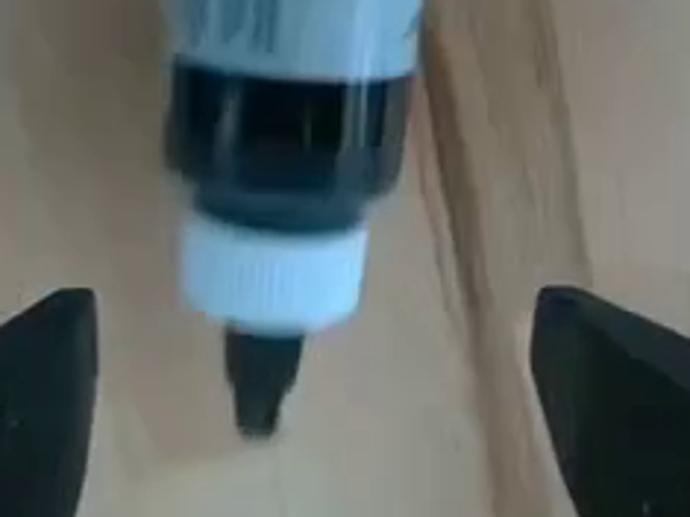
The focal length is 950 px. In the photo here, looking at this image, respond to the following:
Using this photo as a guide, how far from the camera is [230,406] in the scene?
0.172 metres

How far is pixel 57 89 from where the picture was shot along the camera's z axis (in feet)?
0.486

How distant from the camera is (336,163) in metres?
0.127

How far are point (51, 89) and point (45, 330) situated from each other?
6.9 cm

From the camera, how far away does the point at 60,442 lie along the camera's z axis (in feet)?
0.291

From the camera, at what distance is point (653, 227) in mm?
166

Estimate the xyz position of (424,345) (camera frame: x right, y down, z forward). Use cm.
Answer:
(1.3, 1.5, 17.1)

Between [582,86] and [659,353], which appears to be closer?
[659,353]

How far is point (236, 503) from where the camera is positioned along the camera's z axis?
0.591 feet

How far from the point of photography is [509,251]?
0.165 meters

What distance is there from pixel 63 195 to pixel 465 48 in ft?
0.228

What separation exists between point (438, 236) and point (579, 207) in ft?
0.078

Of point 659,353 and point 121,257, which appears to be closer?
point 659,353

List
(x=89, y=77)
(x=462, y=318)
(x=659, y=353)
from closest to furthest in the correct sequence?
(x=659, y=353) < (x=89, y=77) < (x=462, y=318)

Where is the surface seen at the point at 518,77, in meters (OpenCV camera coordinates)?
(0.027, -0.029, 0.154)

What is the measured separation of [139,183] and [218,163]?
1.34 inches

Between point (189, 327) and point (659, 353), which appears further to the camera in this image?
point (189, 327)

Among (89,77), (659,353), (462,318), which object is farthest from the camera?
(462,318)

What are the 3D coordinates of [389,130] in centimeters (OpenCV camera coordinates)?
(0.6, -1.7, 13.0)

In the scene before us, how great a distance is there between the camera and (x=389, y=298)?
0.167 meters

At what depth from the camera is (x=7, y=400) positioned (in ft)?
0.246

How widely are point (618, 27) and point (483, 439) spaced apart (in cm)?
7.6

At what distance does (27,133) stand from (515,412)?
0.098 m
